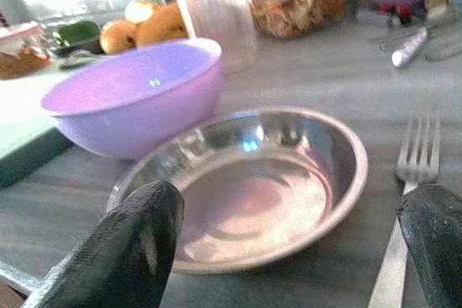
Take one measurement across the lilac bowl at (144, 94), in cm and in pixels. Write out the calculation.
Actual span ≈ 12.5 cm
Endpoints: (69, 138), (221, 50)
Span in the image = √((221 - 69)² + (138 - 50)²) = 176 px
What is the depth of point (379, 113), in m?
0.259
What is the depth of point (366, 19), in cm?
45.4
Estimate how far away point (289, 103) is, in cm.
30.6
